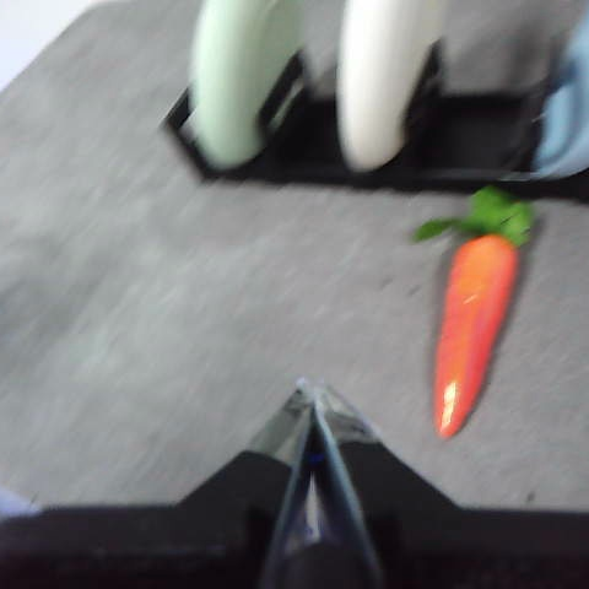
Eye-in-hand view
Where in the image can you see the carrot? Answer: (473, 311)
